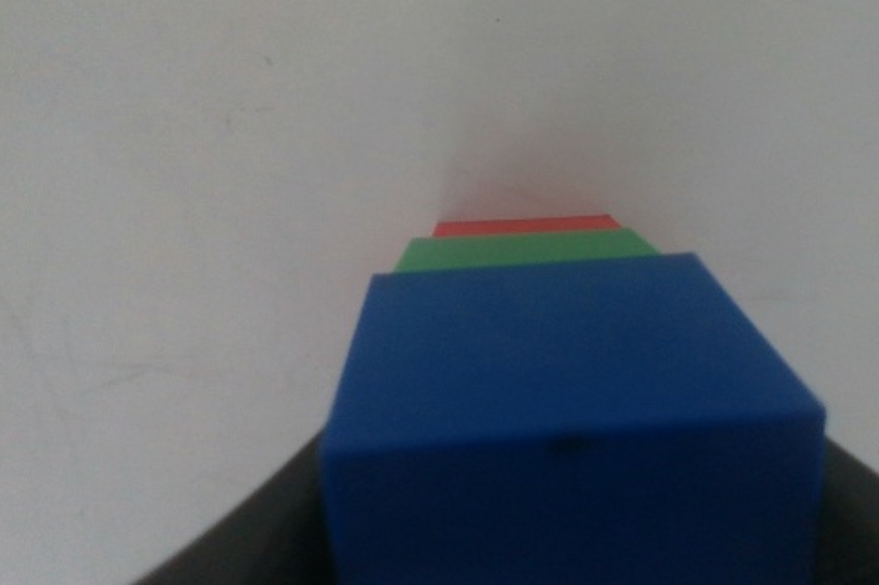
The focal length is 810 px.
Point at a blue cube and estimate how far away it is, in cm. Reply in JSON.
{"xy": [568, 389], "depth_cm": 10.2}
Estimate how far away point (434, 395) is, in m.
0.102
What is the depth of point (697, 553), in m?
0.095
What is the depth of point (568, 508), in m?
0.091
